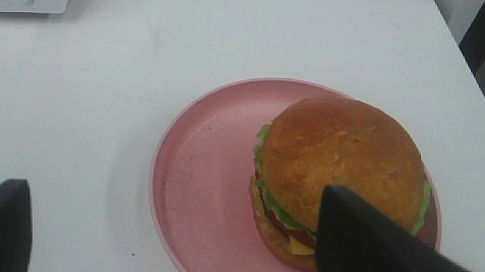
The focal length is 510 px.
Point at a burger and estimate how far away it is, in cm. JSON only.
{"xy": [342, 166], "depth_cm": 28.2}
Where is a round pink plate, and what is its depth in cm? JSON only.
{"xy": [198, 185], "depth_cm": 39.4}
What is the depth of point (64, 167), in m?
0.415
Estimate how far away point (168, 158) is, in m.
0.404
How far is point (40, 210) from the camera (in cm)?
39.0
